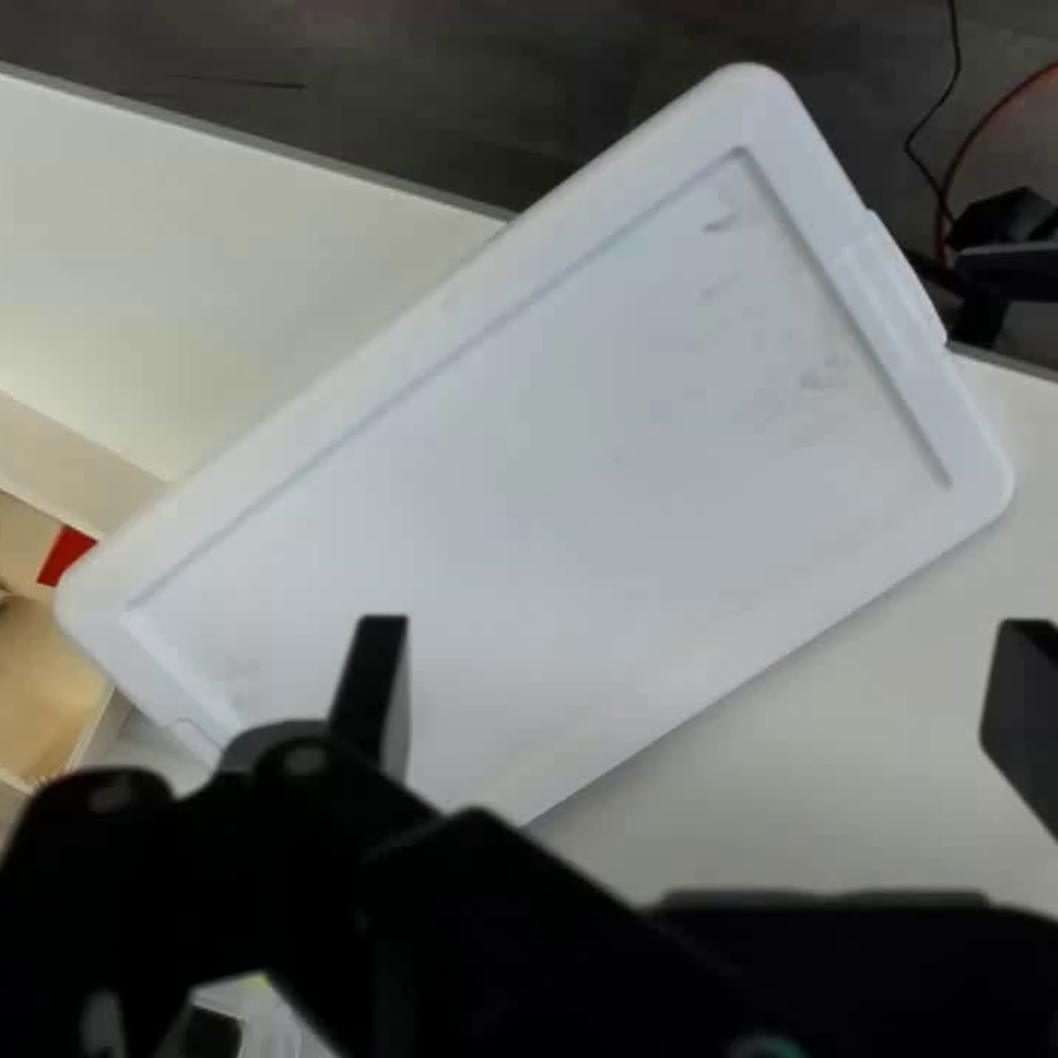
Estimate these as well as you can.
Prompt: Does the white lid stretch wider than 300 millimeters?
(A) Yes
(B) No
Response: (B) No

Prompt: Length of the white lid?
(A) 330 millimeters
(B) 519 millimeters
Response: (A) 330 millimeters

